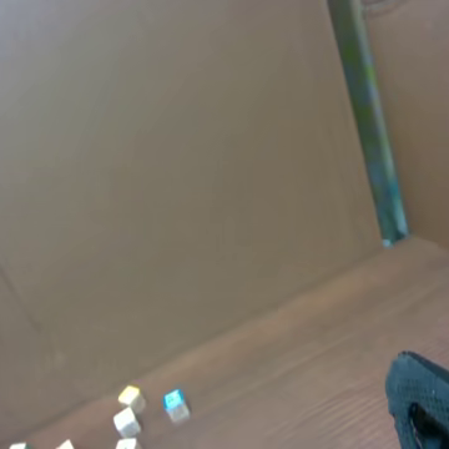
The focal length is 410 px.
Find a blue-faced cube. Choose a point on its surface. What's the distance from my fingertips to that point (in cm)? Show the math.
Where the fingertips would meet: pixel (193, 371), depth ≈ 9.5 cm
Blue-faced cube: pixel (177, 410), depth ≈ 62.0 cm
Ahead = object depth - fingertip depth = 62.0 - 9.5 = 52.5 cm
Right of the fingertips ≈ -2.6 cm
Down from the fingertips ≈ 25.4 cm
Distance = sqrt(ahead^2 + right^2 + down^2) = sqrt(52.5^2 + (-2.6)^2 + 25.4^2) = 58.4 cm
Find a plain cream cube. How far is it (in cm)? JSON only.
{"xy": [127, 424], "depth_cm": 62.1}
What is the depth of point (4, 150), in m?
0.598
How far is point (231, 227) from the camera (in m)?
0.735
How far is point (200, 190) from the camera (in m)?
0.698
